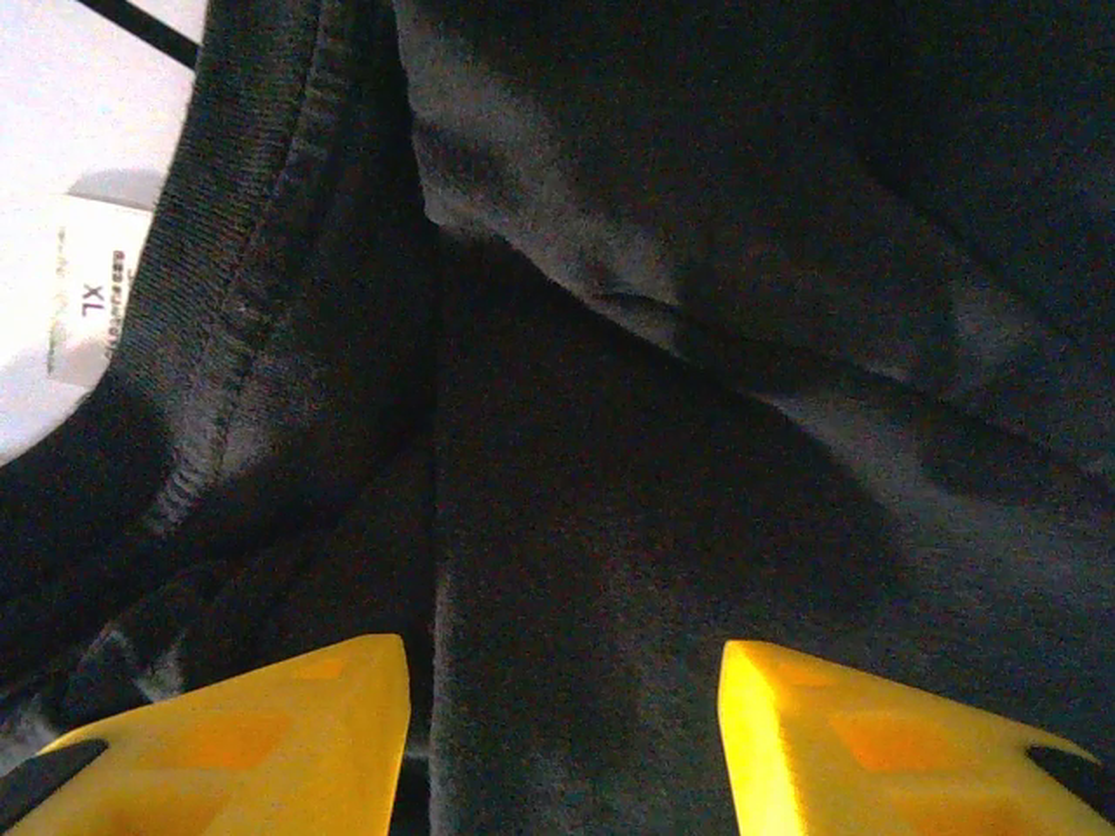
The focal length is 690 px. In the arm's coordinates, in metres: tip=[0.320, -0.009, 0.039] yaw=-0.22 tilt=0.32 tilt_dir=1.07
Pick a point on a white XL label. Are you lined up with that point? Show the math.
White XL label: pixel (87, 314)
Spot straight below the gripper: (553, 618)
Error right in the picture: about -0.075 m
Error up in the picture: about 0.049 m
Picture right, in the arm's axes = (cos(yaw), sin(yaw)) = (cos(-0.22), sin(-0.22)) = (0.976, -0.218)
Picture up, in the arm's axes = (-sin(yaw), cos(yaw)) = (0.218, 0.976)
Move = error right * picture right + error up * picture up = -0.075 * (0.976, -0.218) + 0.049 * (0.218, 0.976) = (-0.063, 0.064) m
Goal = tip + move = (0.320, -0.009) + (-0.063, 0.064) = (0.257, 0.055) m
Distance to move = sqrt((-0.063)^2 + 0.064^2) = 0.090 m
Lined up (within 0.02 m)? 0.090 >= 0.02, so no
